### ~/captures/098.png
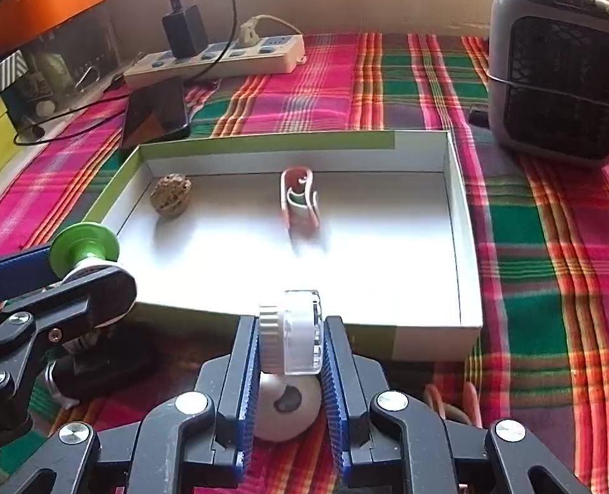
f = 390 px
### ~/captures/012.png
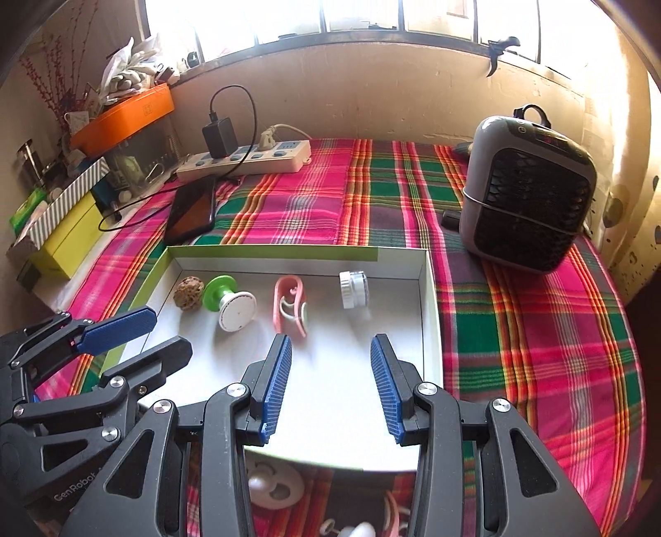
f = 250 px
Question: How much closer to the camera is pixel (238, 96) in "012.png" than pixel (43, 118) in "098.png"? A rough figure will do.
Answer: 3 inches.

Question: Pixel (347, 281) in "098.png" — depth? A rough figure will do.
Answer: Approx. 8 inches.

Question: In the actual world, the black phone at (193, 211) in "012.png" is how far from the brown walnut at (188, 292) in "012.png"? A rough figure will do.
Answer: Approx. 7 inches.

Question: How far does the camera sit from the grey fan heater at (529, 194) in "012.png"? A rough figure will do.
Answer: Approx. 6 inches.

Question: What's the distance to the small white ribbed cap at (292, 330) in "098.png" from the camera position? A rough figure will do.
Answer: Approx. 4 inches.

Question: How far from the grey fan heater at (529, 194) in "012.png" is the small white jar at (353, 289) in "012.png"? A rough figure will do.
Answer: Approx. 6 inches.

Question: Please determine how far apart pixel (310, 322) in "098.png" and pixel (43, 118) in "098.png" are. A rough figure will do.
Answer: Approx. 24 inches.

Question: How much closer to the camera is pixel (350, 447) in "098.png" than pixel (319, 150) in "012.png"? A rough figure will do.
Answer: 13 inches.

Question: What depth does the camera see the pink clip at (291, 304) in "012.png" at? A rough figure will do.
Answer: Approx. 7 inches.

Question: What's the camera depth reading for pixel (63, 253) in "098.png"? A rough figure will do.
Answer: Approx. 6 inches.

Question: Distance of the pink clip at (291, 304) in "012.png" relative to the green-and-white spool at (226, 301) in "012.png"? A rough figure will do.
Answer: Approx. 2 inches.

